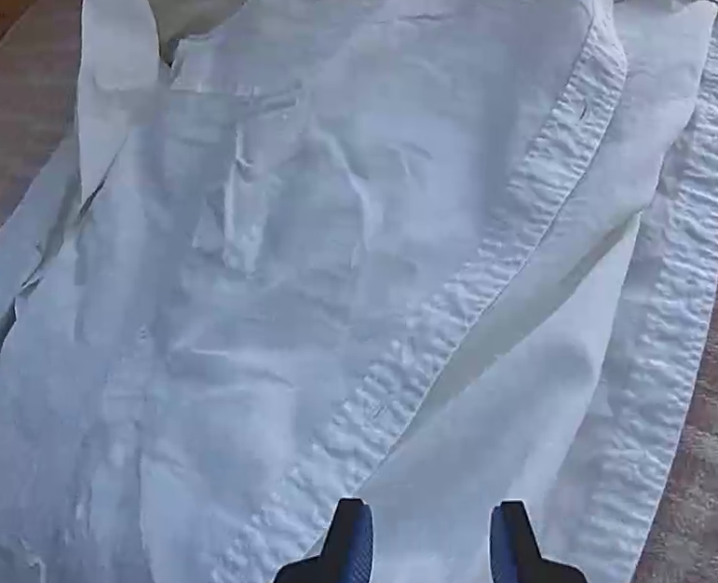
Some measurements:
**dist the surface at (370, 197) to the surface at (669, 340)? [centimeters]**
13.6 cm

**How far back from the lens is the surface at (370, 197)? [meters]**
0.245 m

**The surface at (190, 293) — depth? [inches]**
10.2 in

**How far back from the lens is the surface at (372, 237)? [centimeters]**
24.2 cm

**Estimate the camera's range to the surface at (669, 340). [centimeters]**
19.4 cm

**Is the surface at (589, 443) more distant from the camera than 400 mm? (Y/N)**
N

